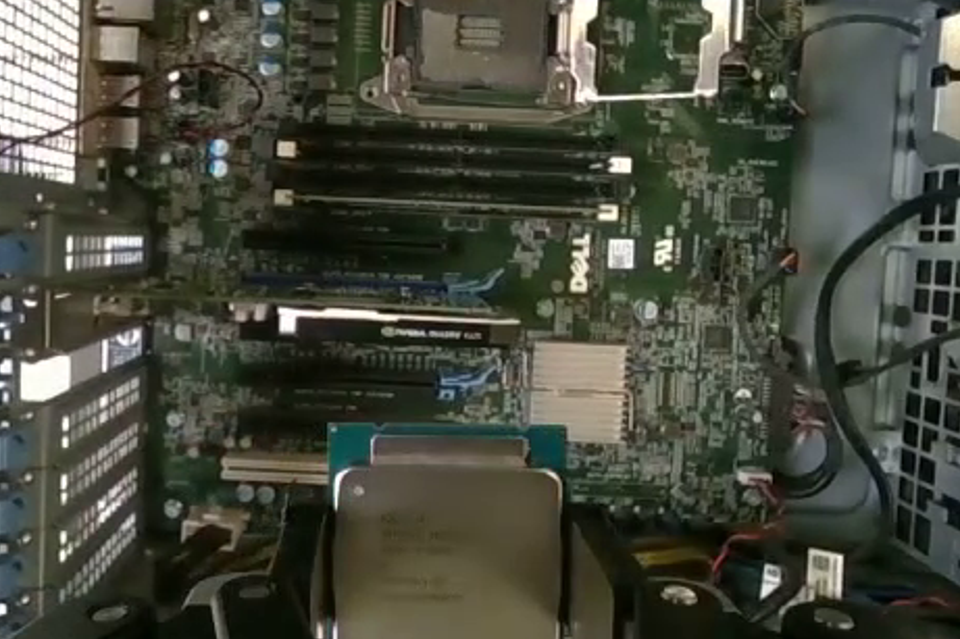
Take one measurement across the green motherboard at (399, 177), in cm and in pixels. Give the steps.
True size ≈ 29.5 cm
Endpoints: (130, 173), (788, 185)
Size in the image = sqrt((788 - 130)^2 + (185 - 173)^2) = 658 px
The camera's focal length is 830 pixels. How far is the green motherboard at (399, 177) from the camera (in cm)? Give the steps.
Distance = focal length * true size / size in the image = 830 * 29.5 / 658 = 37.2 cm
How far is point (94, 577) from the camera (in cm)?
31.7
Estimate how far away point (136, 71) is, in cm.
35.4
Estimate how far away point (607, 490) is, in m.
0.375
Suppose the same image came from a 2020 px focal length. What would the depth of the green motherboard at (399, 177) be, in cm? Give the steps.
Distance = focal length * true size / size in the image = 2020 * 29.5 / 658 = 90.6 cm
